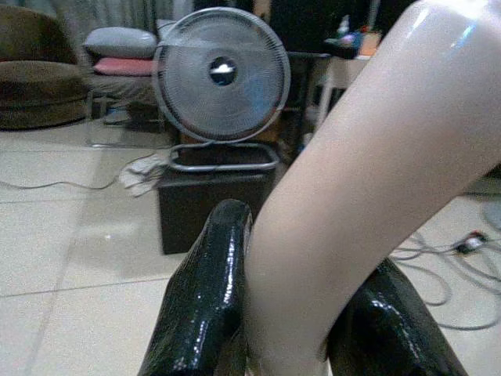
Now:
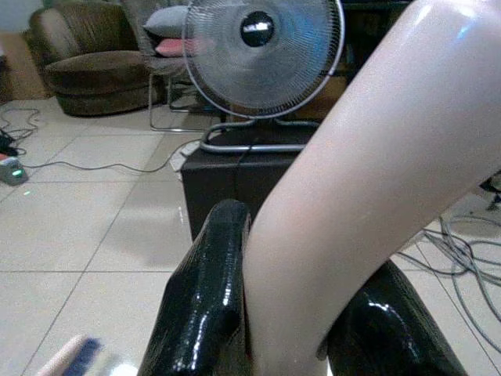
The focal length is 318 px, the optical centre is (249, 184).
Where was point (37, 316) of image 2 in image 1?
[16, 338]
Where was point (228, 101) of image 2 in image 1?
[197, 128]
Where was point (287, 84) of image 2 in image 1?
[247, 115]
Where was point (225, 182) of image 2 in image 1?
[196, 197]
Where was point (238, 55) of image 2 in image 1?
[206, 90]
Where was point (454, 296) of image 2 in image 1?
hidden
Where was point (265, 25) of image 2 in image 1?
[230, 69]
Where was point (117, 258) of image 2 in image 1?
[89, 273]
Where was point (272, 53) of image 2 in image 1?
[234, 91]
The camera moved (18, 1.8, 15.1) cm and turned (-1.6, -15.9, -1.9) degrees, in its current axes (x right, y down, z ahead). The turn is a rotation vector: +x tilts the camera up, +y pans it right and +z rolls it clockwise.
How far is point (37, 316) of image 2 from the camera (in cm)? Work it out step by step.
Match in image 1: (16, 338)
Lens distortion: small
Without the rotation = (16, 338) rotated by (1.6, 15.9, 1.9) degrees = (129, 301)
Shift in x = 129 − 37 = 92 px
Pixels from centre = 129 − 249 = -120 px
Depth = (focal length × move right − pixels from centre × move ahead) ÷ shift = (318 × 18 − (-120) × 15.1) ÷ 92 = (5724 − (-1812)) ÷ 92 = 7536 ÷ 92 = 81.9 cm
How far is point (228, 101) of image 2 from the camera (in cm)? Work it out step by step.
Match in image 1: (197, 128)
Lens distortion: small
Without the rotation = (197, 128) rotated by (1.6, 15.9, 1.9) degrees = (288, 119)
Shift in x = 288 − 228 = 60 px
Pixels from centre = 288 − 249 = 39 px
Depth = (focal length × move right − pixels from centre × move ahead) ÷ shift = (318 × 18 − 39 × 15.1) ÷ 60 = (5724 − 588.9) ÷ 60 = 5135.1 ÷ 60 = 85.6 cm
